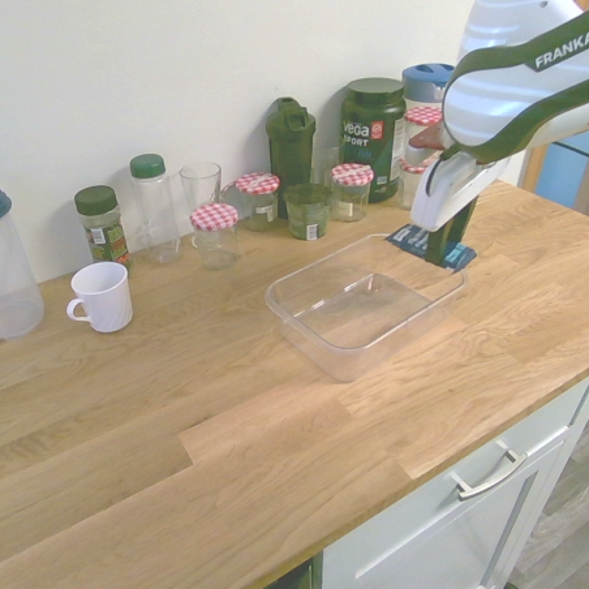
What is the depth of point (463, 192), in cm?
62.1
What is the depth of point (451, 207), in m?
0.617
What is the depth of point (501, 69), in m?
0.423
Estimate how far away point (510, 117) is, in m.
0.428
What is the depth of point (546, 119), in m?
0.417
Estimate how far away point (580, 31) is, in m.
0.366
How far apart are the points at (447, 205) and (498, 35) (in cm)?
18.0
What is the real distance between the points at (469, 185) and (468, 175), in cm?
1.8
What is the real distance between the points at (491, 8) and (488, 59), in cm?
11.2
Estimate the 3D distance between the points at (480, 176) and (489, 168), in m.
0.023
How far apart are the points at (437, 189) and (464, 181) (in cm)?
5.5
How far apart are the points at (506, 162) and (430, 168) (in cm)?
17.2
